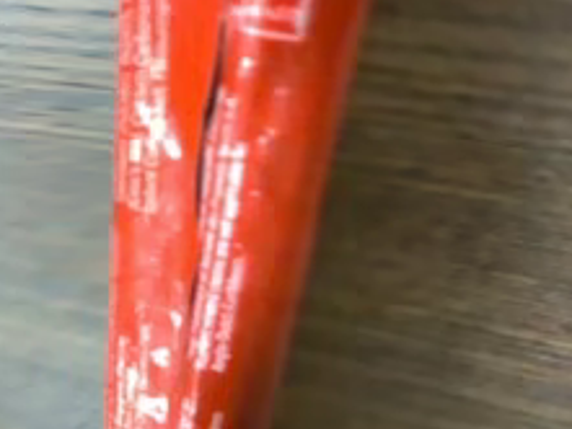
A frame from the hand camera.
Estimate the distance from the camera to the spot at pixel <454, 6>.
Answer: In camera coordinates, the spot at pixel <454, 6> has a depth of 8.7 cm.
What's the length of the vector from the spot at pixel <86, 215> to the spot at pixel <454, 143>?
Answer: The vector from the spot at pixel <86, 215> to the spot at pixel <454, 143> has a length of 4.5 cm.
How far is the spot at pixel <24, 166> from me, looking through this camera?
Answer: The camera's distance to the spot at pixel <24, 166> comes out to 10.4 cm.
How far off is the spot at pixel <449, 259> from whoever took this picture?
Answer: The camera's distance to the spot at pixel <449, 259> comes out to 9.5 cm.
How far does the spot at pixel <353, 419> lie from the point of view of this shot?
Answer: From the viewpoint of this photo, the spot at pixel <353, 419> is 10.4 cm away.
